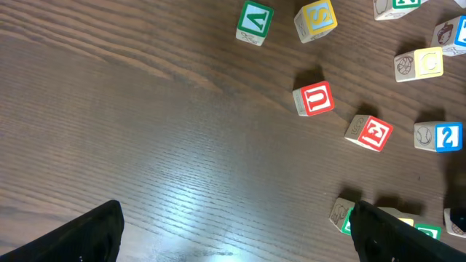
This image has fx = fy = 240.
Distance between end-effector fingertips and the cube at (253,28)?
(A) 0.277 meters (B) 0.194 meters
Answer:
B
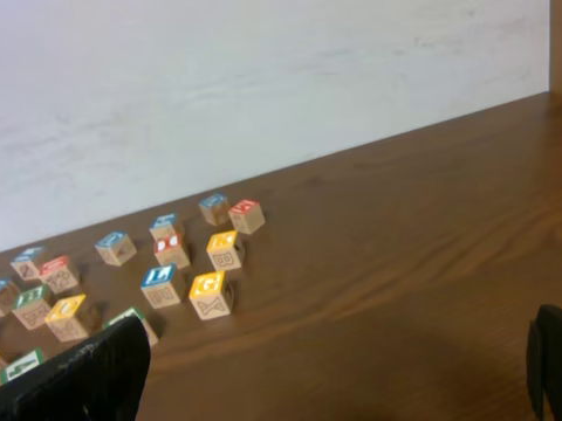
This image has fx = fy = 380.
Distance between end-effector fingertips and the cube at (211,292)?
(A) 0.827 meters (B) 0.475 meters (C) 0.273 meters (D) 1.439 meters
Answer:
C
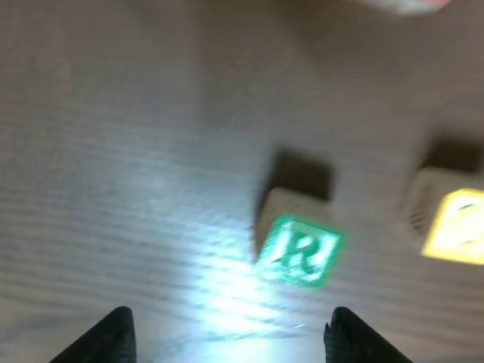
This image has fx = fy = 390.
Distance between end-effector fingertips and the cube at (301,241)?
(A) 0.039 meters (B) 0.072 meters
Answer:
B
